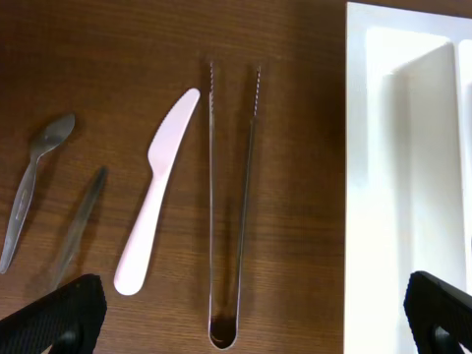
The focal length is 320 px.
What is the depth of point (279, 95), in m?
0.28
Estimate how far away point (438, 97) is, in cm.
26.2
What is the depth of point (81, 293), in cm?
8.4
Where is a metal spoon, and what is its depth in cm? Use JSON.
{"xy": [56, 132], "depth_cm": 25.6}
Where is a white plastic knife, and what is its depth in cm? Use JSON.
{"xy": [165, 143], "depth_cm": 26.2}
